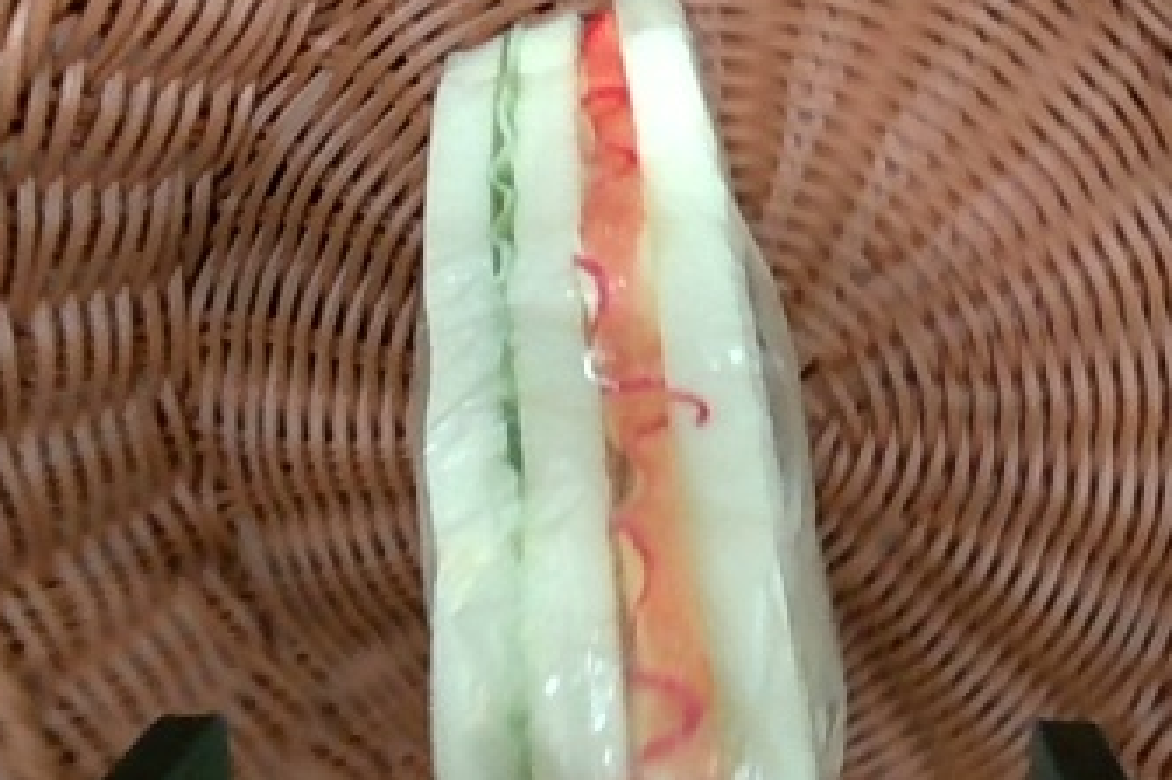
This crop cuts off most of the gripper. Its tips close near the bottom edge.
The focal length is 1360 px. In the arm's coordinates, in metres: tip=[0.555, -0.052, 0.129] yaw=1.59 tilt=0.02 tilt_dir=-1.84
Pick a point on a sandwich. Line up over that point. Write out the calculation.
Sandwich: pixel (620, 515)
Spot straight below the gripper: (643, 721)
Offset right in the picture ≈ -0.005 m
Offset up in the picture ≈ 0.020 m
Picture right, in the arm's axes = (cos(yaw), sin(yaw)) = (cos(1.59), sin(1.59)) = (-0.019, 1.000)
Picture up, in the arm's axes = (-sin(yaw), cos(yaw)) = (-1.000, -0.019)
Move = offset right · picture right + offset up · picture up = -0.005 · (-0.019, 1.000) + 0.020 · (-1.000, -0.019) = (-0.020, -0.005) m
New position = tip + move = (0.555, -0.052) + (-0.020, -0.005) = (0.535, -0.057) m
Length of the move = √((-0.020)² + (-0.005)²) = 0.021 m
Already lined up (within 0.02 m)? 0.021 ≥ 0.02, so no
